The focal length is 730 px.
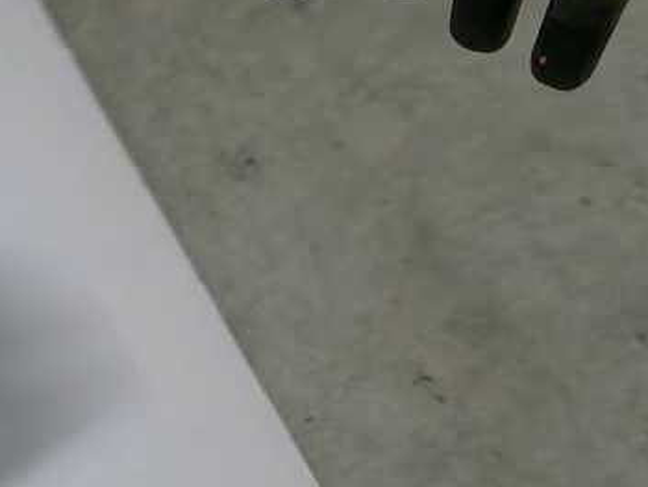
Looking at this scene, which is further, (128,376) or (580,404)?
(580,404)

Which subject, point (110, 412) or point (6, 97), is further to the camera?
point (6, 97)

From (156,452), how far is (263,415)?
18.0 centimetres

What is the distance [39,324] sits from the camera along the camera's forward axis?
301 millimetres

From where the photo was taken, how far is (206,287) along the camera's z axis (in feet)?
1.780

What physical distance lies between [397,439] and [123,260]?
0.242 meters

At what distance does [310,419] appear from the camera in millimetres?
540

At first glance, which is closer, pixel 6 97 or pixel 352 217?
pixel 6 97

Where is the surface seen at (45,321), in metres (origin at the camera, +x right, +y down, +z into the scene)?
(-0.121, 0.034, 0.306)

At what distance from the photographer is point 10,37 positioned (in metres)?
0.443

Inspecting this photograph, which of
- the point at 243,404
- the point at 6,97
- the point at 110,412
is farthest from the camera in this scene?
the point at 243,404

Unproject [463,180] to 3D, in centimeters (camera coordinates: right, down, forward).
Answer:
(9.6, -4.4, 51.8)

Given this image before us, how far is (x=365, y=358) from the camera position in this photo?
1.747ft

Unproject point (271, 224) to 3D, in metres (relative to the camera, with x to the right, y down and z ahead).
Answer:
(-0.040, -0.014, 0.537)

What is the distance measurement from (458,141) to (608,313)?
0.506 feet

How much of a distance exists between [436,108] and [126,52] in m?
0.235

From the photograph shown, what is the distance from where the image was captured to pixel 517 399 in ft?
1.705

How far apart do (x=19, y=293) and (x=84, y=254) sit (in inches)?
3.11

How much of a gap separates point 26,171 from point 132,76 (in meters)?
0.202

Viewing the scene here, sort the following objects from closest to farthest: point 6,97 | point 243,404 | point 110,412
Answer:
point 110,412
point 6,97
point 243,404

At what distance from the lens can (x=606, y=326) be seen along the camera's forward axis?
51.0 centimetres

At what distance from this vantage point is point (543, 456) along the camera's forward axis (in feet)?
1.703

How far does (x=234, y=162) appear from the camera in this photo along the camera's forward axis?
53.9cm
